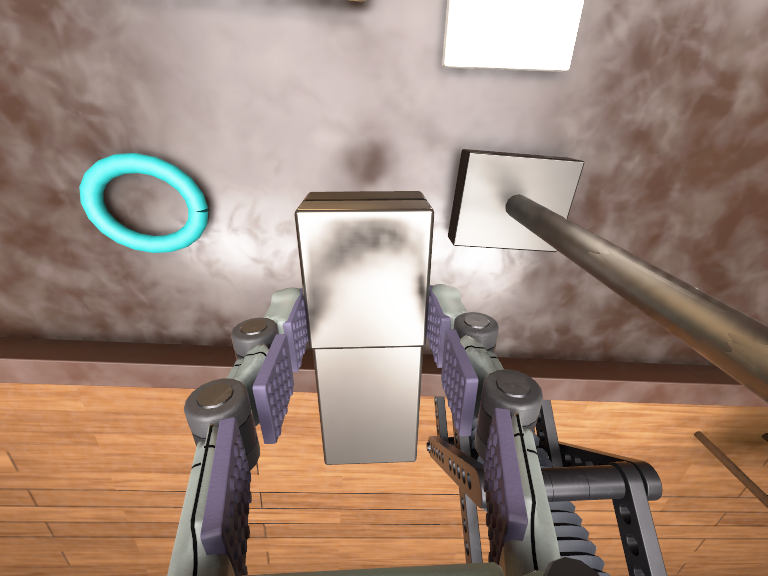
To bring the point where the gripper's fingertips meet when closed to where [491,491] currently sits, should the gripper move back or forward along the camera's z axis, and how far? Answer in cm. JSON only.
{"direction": "back", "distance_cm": 6.0}

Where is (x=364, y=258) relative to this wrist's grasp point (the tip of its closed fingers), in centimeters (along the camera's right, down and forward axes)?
(-0.1, -2.8, -0.6)

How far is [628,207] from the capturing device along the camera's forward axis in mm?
381

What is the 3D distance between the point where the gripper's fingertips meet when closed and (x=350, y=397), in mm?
49

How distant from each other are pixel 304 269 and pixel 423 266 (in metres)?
0.04

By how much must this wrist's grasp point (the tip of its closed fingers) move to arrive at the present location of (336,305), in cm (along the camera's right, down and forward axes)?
(-1.2, -1.0, 0.3)

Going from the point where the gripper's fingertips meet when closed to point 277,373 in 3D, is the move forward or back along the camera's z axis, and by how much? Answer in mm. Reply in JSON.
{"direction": "back", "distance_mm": 32}

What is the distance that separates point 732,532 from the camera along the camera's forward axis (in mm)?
2140

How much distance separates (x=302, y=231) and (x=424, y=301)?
5.4 centimetres

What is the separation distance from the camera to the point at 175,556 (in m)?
0.06

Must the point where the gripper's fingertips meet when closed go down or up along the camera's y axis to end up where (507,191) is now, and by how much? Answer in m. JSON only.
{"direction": "up", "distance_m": 0.108}

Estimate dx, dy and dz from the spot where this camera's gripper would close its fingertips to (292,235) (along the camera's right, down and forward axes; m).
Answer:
(-0.091, -0.073, 0.241)

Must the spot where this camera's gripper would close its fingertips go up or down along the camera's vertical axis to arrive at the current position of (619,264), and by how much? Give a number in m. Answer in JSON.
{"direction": "up", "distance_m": 0.029}

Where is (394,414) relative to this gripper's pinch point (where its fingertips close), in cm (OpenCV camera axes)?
(1.2, 4.6, 3.8)

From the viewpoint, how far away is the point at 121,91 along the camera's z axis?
0.32 m

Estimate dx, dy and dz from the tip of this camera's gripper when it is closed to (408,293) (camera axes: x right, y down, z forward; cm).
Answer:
(1.6, -1.5, 0.2)

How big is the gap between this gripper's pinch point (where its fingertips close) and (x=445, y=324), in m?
0.03

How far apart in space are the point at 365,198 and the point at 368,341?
58 mm

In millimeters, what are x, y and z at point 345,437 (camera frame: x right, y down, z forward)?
(-20, 76, 183)

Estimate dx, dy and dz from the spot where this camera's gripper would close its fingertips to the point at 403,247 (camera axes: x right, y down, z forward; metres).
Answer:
(0.014, -0.032, -0.007)
